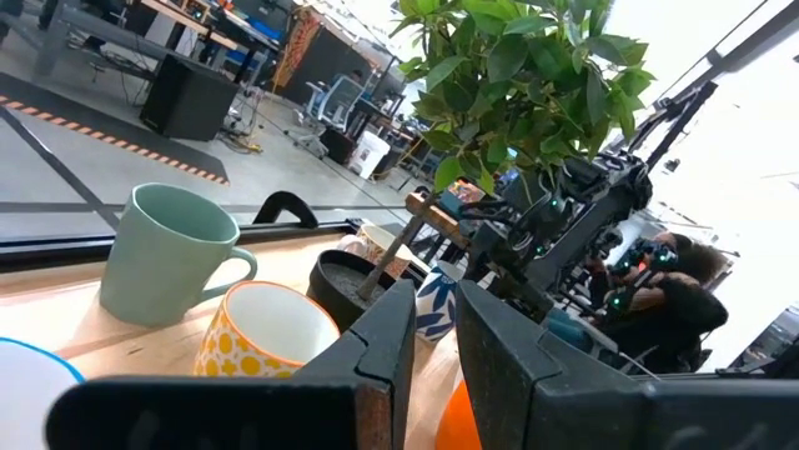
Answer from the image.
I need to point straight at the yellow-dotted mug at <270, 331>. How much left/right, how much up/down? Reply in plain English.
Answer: 107 mm left and 116 mm down in the tool frame.
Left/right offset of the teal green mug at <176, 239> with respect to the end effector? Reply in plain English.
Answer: Just about 184 mm left.
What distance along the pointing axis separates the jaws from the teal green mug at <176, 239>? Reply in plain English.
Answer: The teal green mug at <176, 239>: 190 mm.
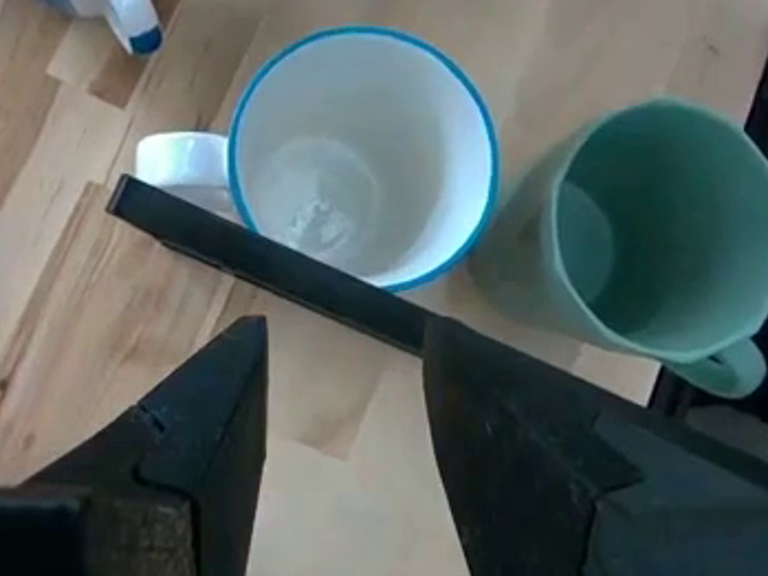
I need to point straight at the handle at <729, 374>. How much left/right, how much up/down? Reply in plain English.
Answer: 153 mm right and 87 mm down in the tool frame.
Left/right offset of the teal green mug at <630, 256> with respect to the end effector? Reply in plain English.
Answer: Just about 143 mm right.
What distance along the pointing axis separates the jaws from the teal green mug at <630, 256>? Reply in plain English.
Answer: The teal green mug at <630, 256>: 203 mm.
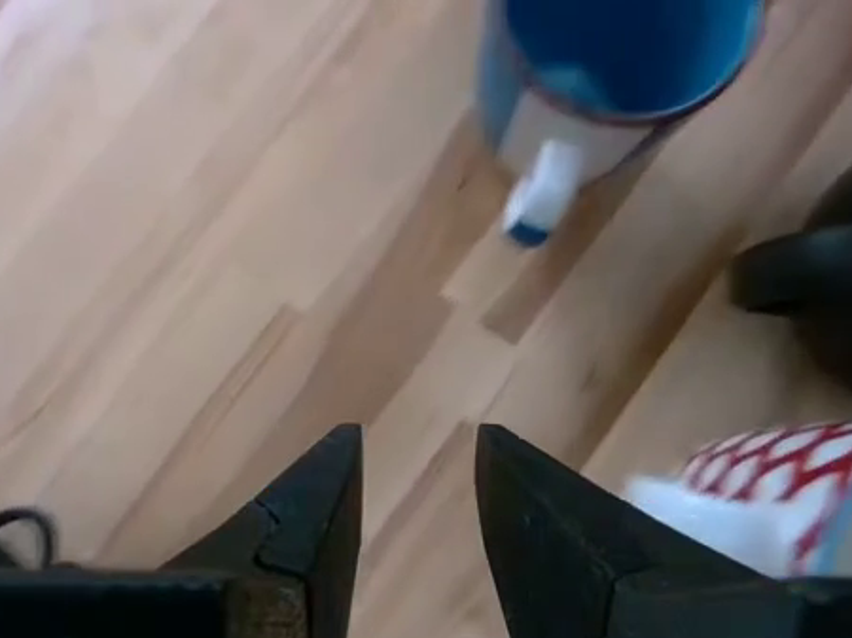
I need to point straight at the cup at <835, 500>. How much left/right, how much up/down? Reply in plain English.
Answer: 95 mm right and 25 mm down in the tool frame.
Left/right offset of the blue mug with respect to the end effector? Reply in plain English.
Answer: Just about 55 mm right.
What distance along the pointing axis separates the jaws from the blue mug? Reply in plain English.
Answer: The blue mug: 112 mm.
